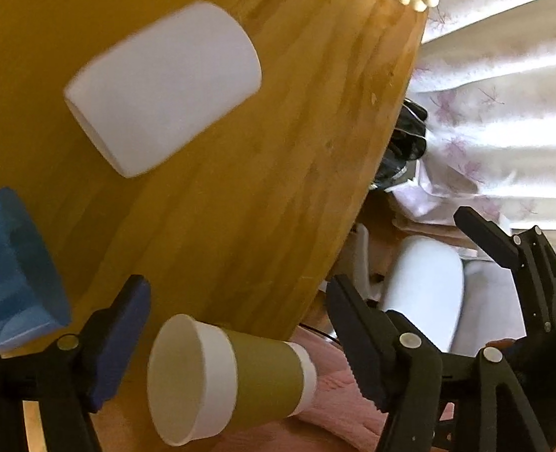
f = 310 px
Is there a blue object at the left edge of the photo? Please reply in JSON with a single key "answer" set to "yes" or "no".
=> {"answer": "yes"}
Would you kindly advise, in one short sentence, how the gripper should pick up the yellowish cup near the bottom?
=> Please close the fingers gently around its sides so that it isn't crushed.
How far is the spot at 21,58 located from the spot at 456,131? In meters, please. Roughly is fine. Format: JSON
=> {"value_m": 0.91}
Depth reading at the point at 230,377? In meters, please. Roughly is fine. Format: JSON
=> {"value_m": 0.12}
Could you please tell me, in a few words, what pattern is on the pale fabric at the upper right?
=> A faint floral pattern
